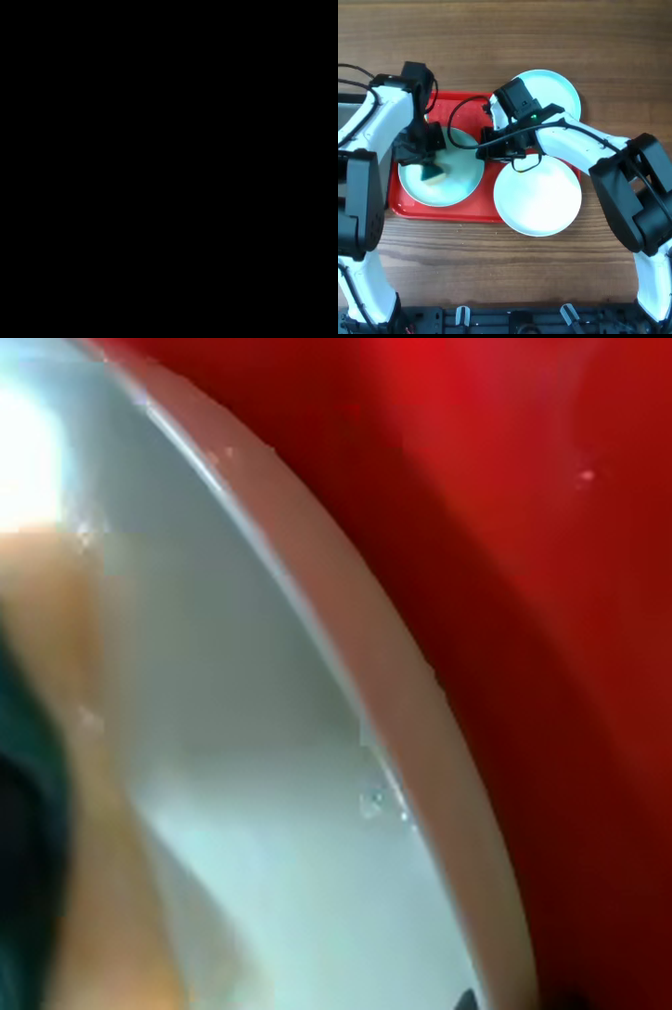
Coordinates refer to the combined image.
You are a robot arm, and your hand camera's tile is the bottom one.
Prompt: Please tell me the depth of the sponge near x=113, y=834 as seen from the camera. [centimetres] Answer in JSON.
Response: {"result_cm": 14.5}

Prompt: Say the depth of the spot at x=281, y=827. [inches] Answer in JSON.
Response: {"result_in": 4.6}

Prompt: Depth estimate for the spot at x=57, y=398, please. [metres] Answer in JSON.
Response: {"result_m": 0.126}

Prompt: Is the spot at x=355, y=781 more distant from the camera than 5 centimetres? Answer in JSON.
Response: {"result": true}

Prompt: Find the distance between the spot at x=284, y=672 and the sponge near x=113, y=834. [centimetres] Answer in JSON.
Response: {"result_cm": 5.2}

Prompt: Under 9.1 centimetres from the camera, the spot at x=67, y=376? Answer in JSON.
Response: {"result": false}

